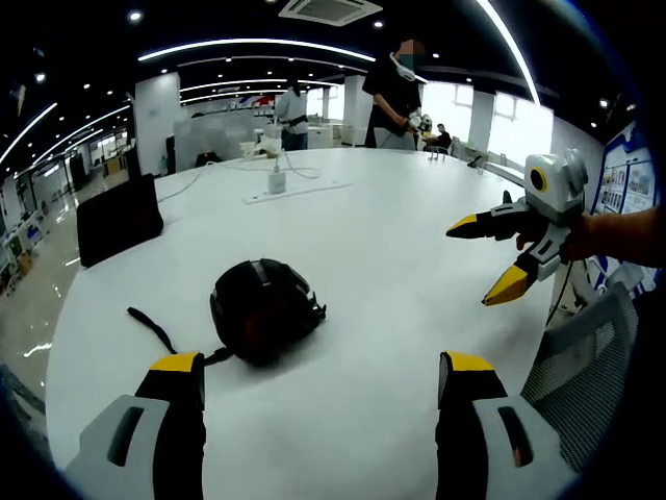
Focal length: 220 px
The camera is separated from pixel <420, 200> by 576mm.
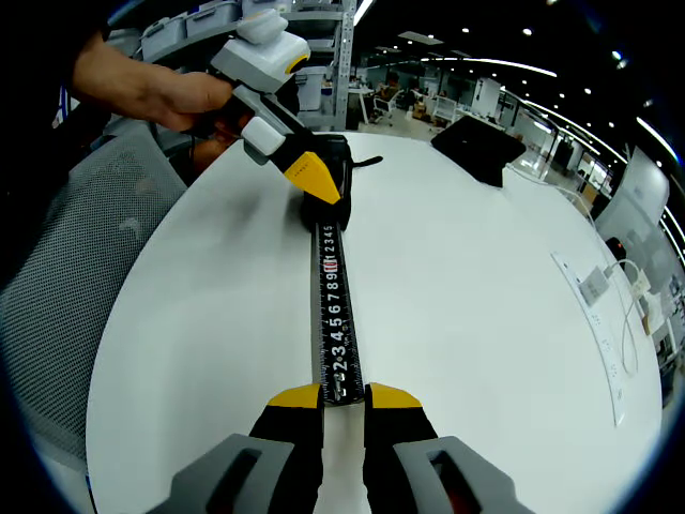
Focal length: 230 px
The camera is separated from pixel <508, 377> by 136mm.
